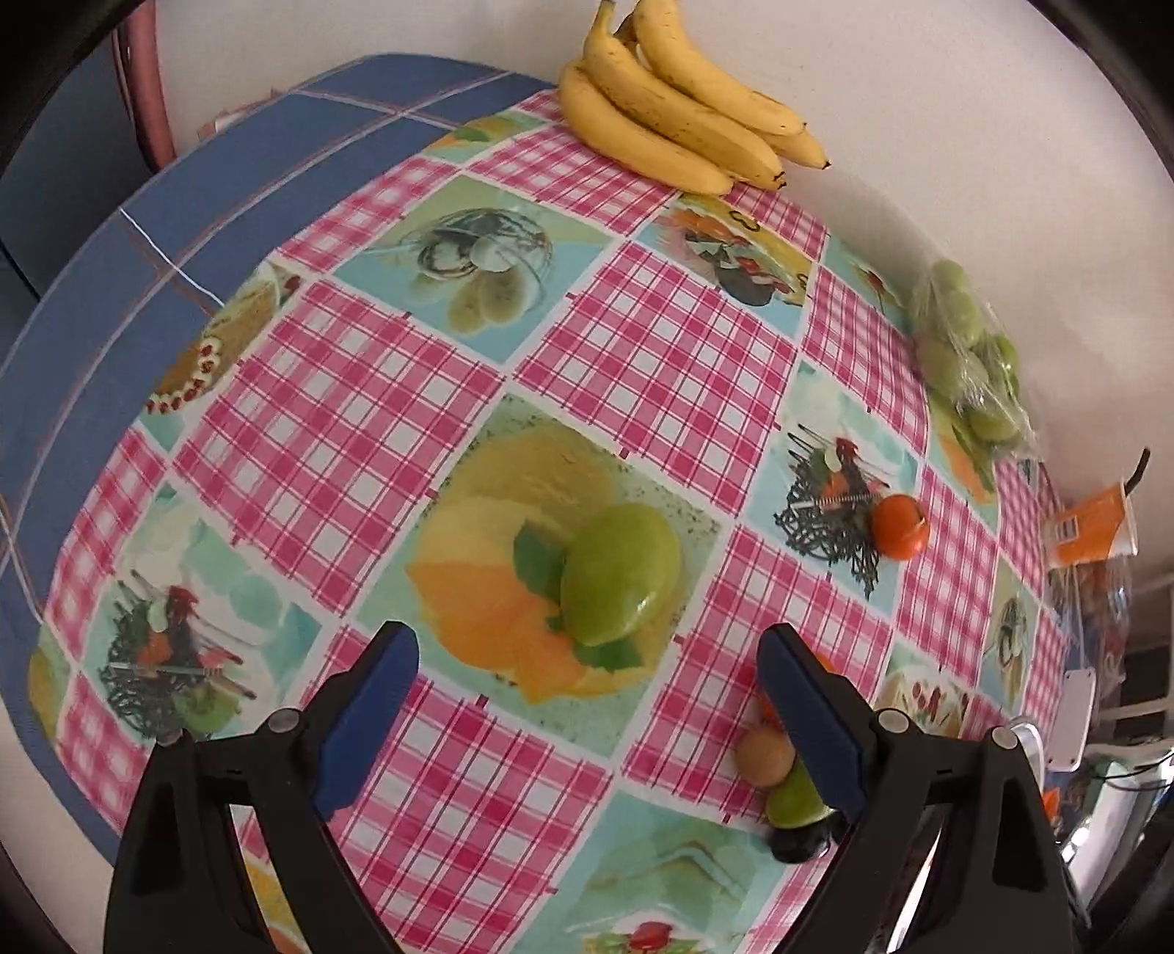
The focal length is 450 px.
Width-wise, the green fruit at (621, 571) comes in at 5.1 cm.
